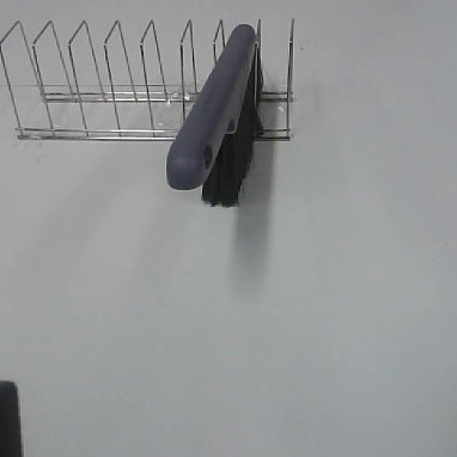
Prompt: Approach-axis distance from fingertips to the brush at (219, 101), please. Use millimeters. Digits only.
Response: 387

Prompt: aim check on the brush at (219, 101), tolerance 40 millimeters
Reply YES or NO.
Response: YES

